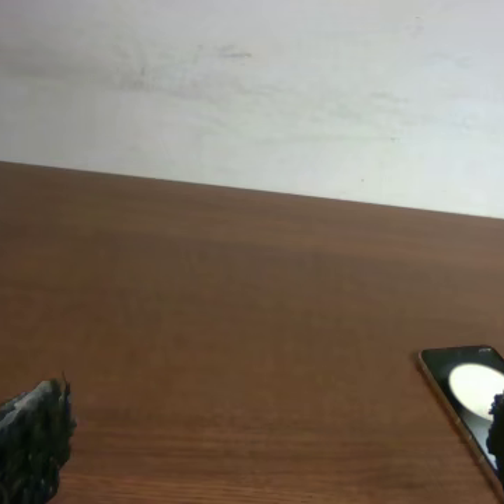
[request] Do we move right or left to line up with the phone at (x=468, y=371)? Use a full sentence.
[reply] In this image, the phone at (x=468, y=371) sits on the gripper's right.
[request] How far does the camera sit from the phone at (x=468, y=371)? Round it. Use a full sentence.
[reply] The depth of the phone at (x=468, y=371) is 36 cm.
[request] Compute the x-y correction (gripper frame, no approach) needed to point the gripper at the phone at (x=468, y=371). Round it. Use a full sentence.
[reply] To center the phone at (x=468, y=371) on the tool axis, the gripper moves 14 cm to the right and 17 cm down.
